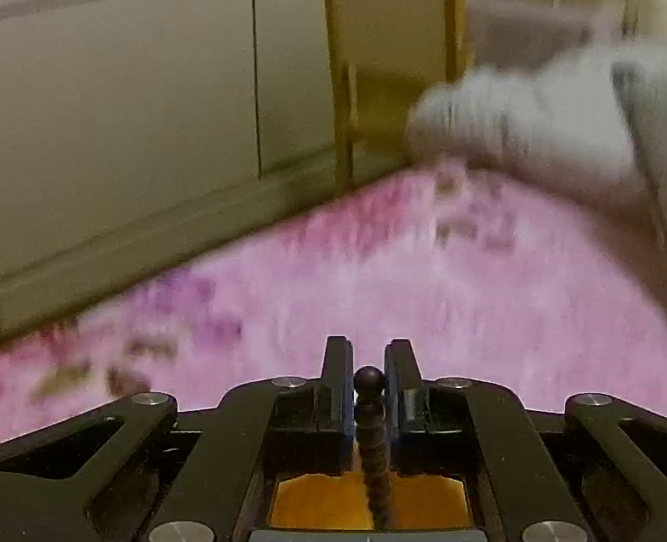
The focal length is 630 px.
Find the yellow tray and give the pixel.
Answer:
(301, 503)

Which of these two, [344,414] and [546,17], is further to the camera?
[546,17]

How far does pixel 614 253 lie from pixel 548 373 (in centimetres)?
29.0

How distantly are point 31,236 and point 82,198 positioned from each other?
169mm

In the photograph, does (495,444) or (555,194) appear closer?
(495,444)

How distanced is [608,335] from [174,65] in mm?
1349

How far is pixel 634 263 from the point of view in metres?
0.784

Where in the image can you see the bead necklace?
(371, 430)

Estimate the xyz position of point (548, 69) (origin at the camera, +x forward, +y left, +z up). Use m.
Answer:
(1.237, -0.452, 0.419)

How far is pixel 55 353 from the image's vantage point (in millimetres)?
609

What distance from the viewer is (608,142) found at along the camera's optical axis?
0.896 m

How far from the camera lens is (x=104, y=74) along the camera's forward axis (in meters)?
1.466

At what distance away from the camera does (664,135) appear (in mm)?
678

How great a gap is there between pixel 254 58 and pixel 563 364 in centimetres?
145.4

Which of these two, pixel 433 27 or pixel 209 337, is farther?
pixel 433 27

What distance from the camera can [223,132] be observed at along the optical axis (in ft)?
5.977

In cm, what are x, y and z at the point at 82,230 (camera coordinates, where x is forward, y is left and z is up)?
(160.0, 66.9, 9.6)

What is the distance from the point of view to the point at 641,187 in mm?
833

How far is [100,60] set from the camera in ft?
4.730
